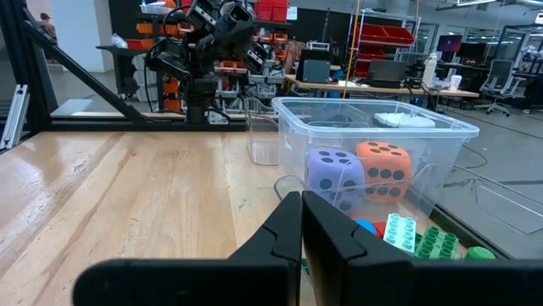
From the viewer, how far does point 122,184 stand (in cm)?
45.2

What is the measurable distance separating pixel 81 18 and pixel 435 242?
5.437 metres

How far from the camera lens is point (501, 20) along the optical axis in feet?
15.520

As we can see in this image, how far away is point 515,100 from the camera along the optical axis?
5.165 meters

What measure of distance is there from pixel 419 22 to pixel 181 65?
211.31 inches

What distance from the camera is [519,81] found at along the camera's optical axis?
196.50 inches

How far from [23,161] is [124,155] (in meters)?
0.166

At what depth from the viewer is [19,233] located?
32.9cm

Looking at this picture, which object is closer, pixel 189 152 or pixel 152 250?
pixel 152 250

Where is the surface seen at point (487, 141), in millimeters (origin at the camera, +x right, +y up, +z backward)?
(2909, 176, -3690)

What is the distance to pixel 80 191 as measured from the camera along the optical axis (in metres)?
0.421

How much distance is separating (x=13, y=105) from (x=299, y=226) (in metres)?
0.764

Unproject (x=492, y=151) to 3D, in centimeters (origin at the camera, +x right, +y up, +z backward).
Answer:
(265.7, 3.4, -329.1)

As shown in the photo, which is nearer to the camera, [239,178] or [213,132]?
[239,178]

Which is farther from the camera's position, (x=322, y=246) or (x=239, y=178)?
(x=239, y=178)

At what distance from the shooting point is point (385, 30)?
4636 millimetres

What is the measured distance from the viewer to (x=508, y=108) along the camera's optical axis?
17.439 ft
